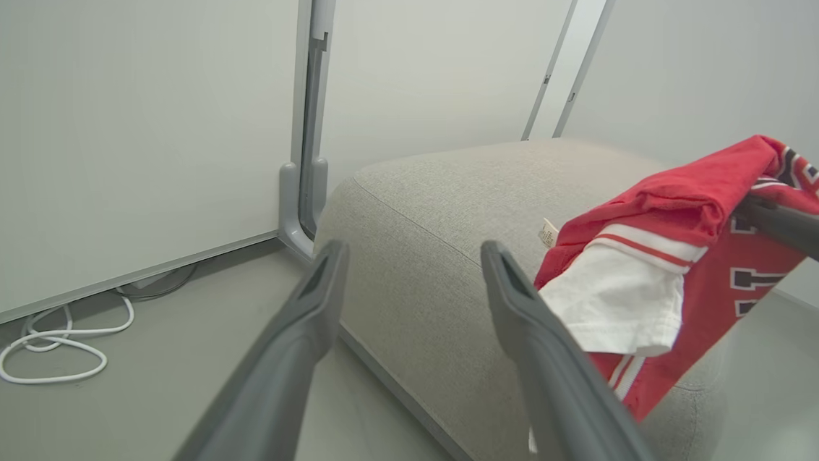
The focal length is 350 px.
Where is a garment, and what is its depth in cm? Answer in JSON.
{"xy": [687, 200], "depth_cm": 17.4}
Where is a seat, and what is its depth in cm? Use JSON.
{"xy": [455, 208], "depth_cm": 45.7}
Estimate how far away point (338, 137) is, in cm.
80.4
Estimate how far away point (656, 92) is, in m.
1.146
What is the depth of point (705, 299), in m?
0.202
